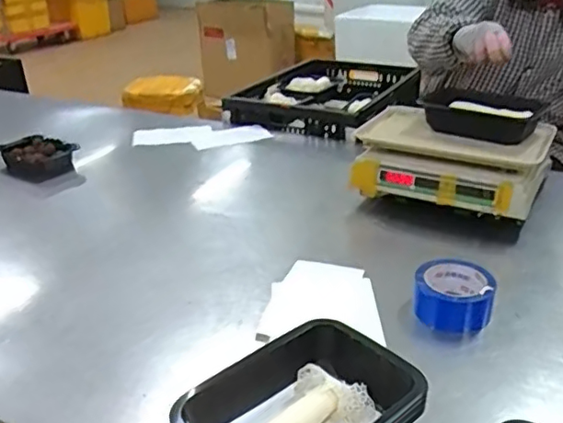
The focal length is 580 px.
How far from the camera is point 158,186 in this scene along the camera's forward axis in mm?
1271

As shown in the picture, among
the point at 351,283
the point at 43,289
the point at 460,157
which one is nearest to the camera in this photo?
the point at 351,283

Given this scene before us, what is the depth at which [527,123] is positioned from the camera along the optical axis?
3.489ft

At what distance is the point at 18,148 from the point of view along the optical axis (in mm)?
1292

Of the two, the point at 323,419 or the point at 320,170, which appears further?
the point at 320,170

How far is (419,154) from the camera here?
1067 mm

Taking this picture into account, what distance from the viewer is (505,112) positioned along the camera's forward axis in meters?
1.094

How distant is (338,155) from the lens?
1393 millimetres

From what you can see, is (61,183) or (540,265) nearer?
(540,265)

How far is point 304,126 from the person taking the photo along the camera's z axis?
1514 mm

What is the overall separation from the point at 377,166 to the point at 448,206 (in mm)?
148

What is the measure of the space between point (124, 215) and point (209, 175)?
215mm

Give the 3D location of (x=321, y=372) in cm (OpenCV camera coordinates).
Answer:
(4.2, 16.8, 59.7)

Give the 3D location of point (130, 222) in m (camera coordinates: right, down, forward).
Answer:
(-0.302, 0.021, 1.150)

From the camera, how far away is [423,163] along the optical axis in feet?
3.436

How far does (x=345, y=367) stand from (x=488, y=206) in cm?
45.2

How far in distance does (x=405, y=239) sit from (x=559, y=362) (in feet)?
1.205

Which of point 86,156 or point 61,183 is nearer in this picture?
point 61,183

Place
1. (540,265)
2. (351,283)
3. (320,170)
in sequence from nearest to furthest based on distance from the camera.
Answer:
(351,283) → (540,265) → (320,170)

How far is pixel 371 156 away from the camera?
109.2 centimetres

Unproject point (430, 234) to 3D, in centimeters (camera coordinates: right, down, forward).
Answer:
(26.4, 4.0, 102.3)

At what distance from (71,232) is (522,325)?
2.840 ft

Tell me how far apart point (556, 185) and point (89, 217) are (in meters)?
0.960
